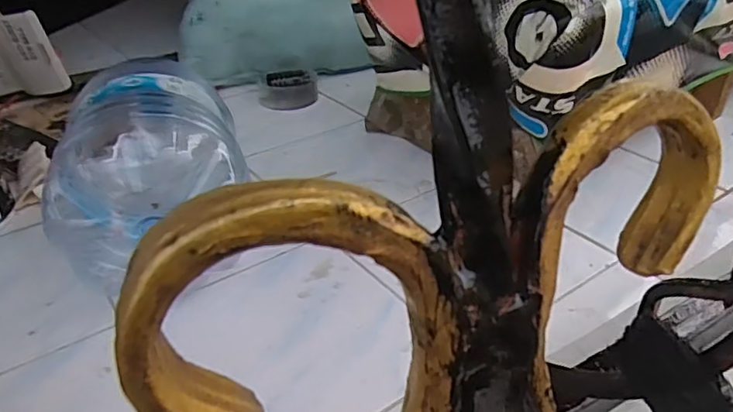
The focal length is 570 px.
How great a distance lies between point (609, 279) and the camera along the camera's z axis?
0.765 meters

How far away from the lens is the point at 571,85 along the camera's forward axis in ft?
2.442

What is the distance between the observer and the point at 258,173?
1.053 m

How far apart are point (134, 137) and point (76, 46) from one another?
3.679 ft

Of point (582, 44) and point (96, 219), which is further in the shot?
point (582, 44)

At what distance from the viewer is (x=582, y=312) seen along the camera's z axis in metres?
0.708

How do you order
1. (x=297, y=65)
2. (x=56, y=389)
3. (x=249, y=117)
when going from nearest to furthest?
(x=56, y=389) → (x=249, y=117) → (x=297, y=65)

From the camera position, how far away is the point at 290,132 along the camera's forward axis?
1.184 m

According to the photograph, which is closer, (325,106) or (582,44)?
(582,44)

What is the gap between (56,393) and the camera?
59.3 centimetres

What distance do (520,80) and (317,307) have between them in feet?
1.306

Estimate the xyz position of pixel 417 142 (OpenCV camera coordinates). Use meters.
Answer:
(0.097, -0.121, 1.094)

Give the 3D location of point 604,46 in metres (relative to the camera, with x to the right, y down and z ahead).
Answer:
(0.309, -0.208, 0.742)

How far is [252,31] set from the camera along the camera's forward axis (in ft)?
4.297

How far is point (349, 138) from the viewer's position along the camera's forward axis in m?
1.161

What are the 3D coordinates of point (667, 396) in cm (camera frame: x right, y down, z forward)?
(12.2, 7.7, 23.2)

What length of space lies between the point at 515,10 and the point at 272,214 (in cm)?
72.9

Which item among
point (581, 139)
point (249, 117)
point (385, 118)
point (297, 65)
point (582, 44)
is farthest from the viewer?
point (297, 65)

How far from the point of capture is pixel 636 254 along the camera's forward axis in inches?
5.03

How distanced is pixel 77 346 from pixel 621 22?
783 millimetres

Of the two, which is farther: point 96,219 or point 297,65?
point 297,65

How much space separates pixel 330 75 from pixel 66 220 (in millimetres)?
891

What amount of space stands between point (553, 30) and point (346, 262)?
401 millimetres
